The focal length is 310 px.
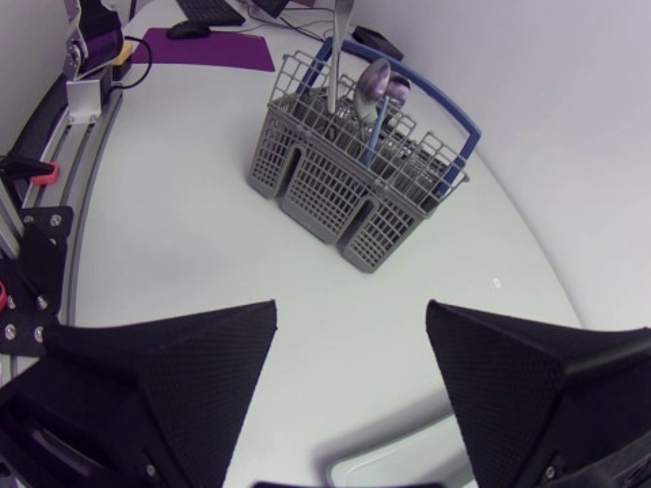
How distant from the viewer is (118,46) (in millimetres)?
297

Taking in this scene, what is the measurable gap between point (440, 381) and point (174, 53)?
2.662ft

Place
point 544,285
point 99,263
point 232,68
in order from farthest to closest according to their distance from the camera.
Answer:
point 232,68 → point 544,285 → point 99,263

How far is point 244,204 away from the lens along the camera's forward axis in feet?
1.287

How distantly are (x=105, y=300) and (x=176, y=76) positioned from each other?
46.9 cm

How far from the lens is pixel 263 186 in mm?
393

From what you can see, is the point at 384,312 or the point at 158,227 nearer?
the point at 158,227

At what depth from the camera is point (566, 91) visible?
512mm

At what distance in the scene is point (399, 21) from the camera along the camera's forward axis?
3.343 ft

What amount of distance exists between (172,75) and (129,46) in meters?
0.123

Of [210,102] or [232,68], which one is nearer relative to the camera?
[210,102]

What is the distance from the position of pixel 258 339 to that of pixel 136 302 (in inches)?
9.73

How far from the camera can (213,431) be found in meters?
0.068

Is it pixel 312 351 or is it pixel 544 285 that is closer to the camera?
pixel 312 351

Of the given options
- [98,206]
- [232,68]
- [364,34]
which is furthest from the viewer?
[364,34]

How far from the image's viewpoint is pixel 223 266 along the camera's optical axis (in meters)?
0.332

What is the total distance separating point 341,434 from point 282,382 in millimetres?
79

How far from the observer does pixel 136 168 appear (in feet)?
1.168

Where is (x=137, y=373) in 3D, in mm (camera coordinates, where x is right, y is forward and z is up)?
(-32, 42, -22)

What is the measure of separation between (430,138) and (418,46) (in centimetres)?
54.3

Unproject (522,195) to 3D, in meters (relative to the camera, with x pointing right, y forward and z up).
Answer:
(0.514, 0.683, 0.123)

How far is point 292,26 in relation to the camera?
87.5cm

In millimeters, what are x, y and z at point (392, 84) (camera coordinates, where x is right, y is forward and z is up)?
(74, 312, 181)
